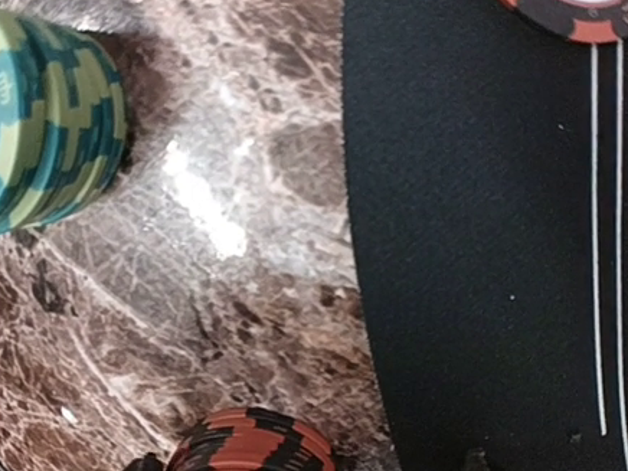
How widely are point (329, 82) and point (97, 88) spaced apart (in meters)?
0.040

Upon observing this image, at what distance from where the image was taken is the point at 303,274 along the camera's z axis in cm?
9.2

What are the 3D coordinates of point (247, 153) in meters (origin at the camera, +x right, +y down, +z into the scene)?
(-0.012, -0.015, 0.087)

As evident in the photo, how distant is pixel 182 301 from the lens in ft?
0.315

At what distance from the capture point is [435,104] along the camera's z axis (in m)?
0.079

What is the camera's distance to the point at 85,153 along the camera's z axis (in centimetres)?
7.6

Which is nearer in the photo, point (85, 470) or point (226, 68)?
point (226, 68)

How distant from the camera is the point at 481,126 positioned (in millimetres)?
79

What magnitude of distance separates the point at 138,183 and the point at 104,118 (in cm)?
1.6

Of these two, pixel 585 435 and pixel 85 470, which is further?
pixel 85 470

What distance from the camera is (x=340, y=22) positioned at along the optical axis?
3.07 inches

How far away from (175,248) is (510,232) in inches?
2.47

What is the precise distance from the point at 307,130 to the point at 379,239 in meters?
0.023

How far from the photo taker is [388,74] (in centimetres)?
7.9

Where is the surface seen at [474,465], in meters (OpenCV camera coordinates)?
(0.031, 0.045, 0.086)

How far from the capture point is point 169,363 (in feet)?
0.328
